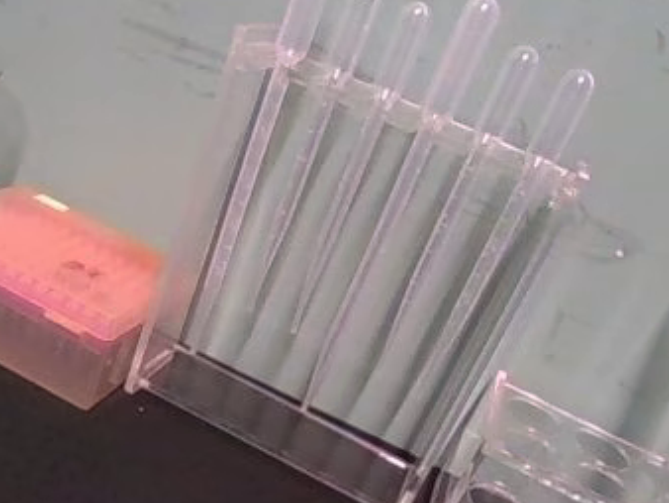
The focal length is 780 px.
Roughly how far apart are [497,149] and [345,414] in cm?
17.2

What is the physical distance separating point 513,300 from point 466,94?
0.328 ft

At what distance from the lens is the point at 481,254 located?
14.97 inches

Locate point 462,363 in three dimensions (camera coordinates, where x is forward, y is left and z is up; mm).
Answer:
(407, -66, -59)

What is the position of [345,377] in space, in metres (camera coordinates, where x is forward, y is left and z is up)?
(0.426, -0.006, -0.070)

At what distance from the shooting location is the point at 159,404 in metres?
0.387

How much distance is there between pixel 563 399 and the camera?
0.402m

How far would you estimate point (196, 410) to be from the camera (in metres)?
0.392

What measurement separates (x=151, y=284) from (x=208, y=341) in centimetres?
6.5

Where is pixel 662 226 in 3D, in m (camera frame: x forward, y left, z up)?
(0.367, -0.151, 0.011)

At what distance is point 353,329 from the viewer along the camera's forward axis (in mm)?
416

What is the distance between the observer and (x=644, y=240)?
37.1cm

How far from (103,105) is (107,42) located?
0.109 ft

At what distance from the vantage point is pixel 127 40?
0.412 meters

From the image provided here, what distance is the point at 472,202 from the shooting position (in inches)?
14.89

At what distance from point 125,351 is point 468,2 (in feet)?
0.744

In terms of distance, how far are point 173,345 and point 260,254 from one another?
0.072 metres

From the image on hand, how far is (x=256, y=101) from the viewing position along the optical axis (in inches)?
15.39
